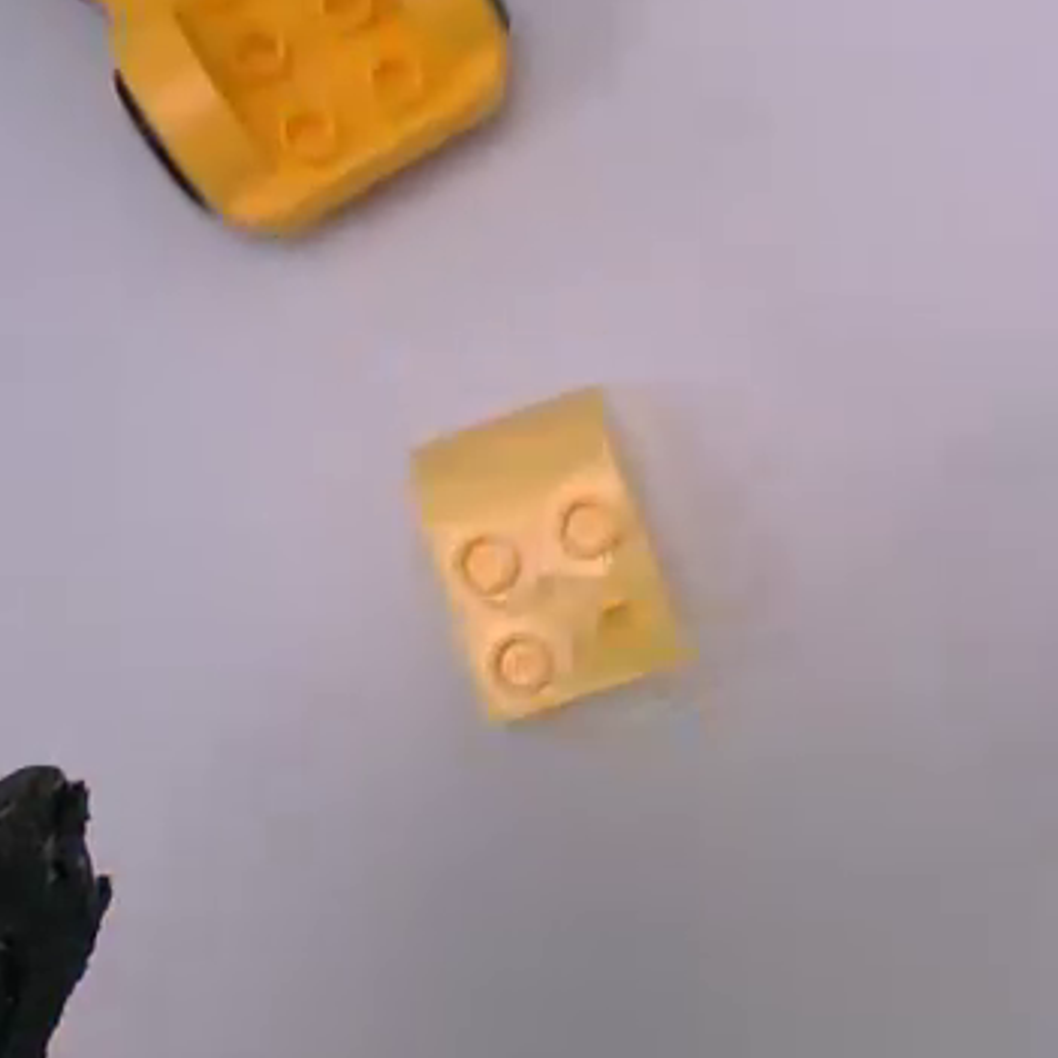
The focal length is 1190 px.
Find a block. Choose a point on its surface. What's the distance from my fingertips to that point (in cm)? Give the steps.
Where the fingertips would meet: pixel (663, 830), depth ≈ 9.5 cm
Block: pixel (553, 556), depth ≈ 17.0 cm
Forward = object depth - fingertip depth = 17.0 - 9.5 = 7.5 cm
Right of the fingertips ≈ -1.5 cm
Down from the fingertips ≈ -1.2 cm
Total distance = √(forward² + right² + down²) = √(7.5² + (-1.5)² + (-1.2)²) = 7.7 cm
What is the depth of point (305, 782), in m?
0.19
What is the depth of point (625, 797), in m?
0.19
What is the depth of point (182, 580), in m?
0.20
